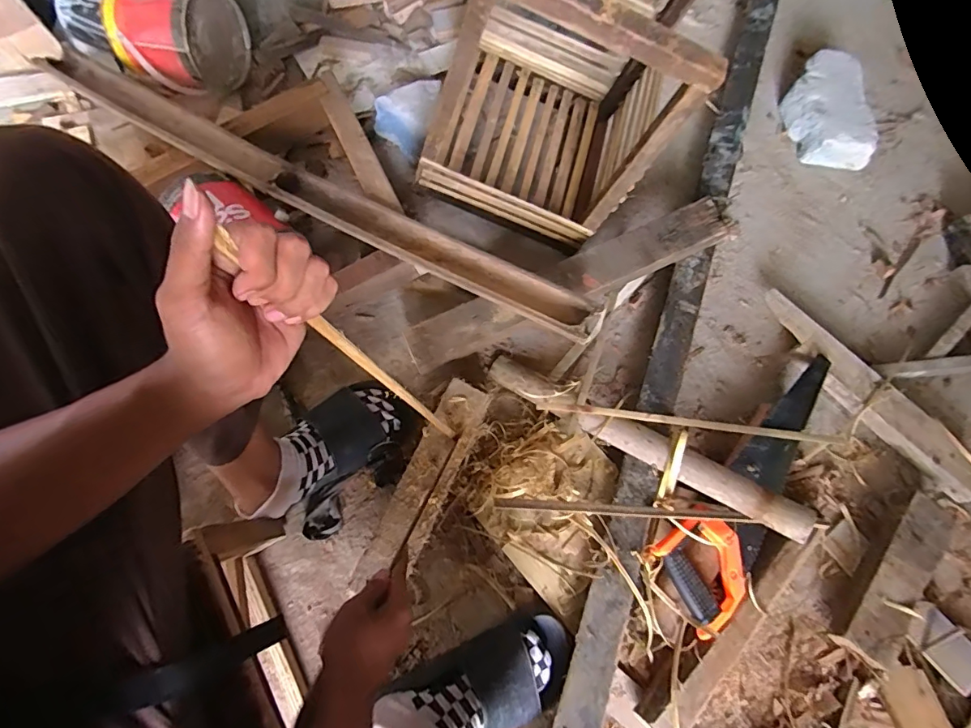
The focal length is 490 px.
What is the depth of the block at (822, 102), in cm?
89.5
